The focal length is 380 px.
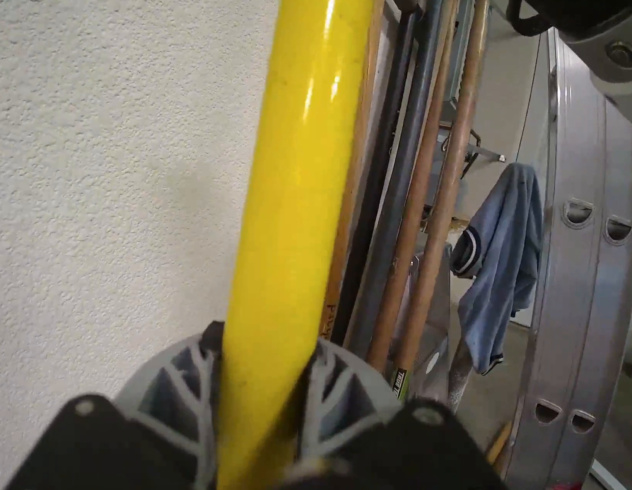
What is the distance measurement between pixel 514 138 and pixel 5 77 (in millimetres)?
2858

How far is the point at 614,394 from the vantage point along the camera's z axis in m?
0.544

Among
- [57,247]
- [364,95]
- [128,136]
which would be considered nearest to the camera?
[57,247]

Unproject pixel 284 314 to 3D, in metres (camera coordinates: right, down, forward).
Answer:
(-0.008, 0.019, 0.103)

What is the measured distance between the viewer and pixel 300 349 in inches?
4.20

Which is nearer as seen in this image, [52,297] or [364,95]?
[52,297]

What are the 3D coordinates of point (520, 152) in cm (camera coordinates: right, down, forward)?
(137.6, -60.8, 253.0)

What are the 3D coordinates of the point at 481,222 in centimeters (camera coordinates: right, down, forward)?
(47.0, -6.2, 109.1)

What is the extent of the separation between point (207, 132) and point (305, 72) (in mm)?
269

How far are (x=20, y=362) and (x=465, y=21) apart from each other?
886mm

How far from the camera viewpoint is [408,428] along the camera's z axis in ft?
0.258

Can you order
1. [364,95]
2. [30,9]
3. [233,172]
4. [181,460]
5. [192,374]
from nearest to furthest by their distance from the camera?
[181,460]
[192,374]
[30,9]
[233,172]
[364,95]

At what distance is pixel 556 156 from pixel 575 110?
72 millimetres

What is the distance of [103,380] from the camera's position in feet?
1.002

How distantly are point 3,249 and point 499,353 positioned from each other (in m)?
1.195

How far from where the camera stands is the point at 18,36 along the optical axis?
0.583ft

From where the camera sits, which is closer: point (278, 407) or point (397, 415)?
point (397, 415)

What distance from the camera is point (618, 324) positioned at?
0.533m

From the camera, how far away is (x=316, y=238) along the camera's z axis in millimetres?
103

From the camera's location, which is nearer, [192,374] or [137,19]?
[192,374]

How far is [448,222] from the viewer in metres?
0.684

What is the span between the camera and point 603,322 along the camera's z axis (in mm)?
540

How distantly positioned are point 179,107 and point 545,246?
56.1 centimetres
